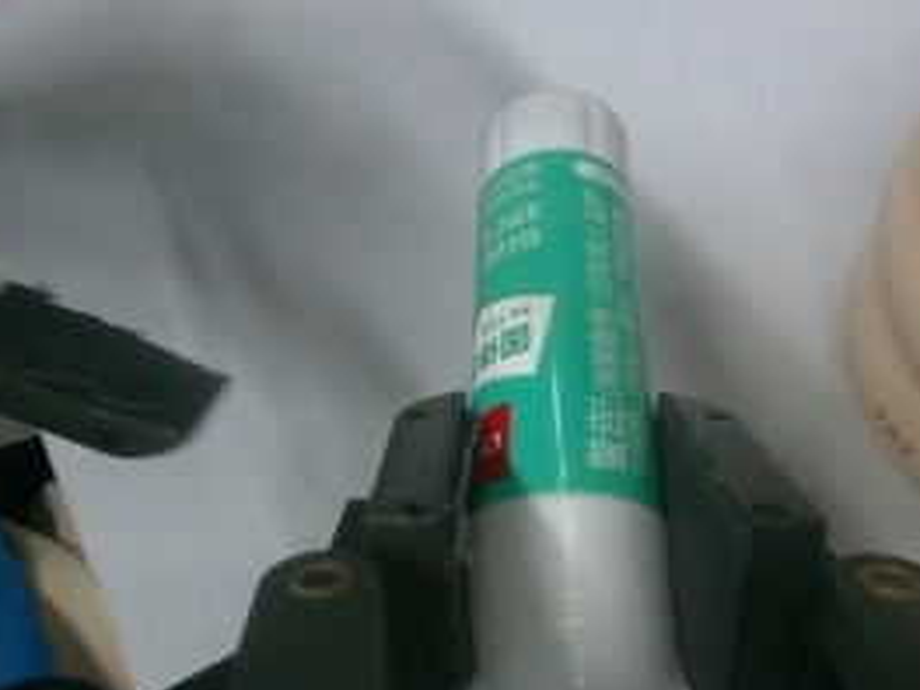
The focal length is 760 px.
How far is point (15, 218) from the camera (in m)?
0.275
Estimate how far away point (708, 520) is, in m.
0.075
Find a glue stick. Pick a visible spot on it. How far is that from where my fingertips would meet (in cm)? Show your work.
Where the fingertips would meet: pixel (545, 464), depth ≈ 11.2 cm
Glue stick: pixel (575, 688), depth ≈ 6.9 cm
Forward = object depth - fingertip depth = 6.9 - 11.2 = -4.3 cm
Right of the fingertips ≈ -0.1 cm
Down from the fingertips ≈ 1.8 cm
Distance = √(forward² + right² + down²) = √((-4.3)² + (-0.1)² + 1.8²) = 4.7 cm
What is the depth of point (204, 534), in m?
0.212
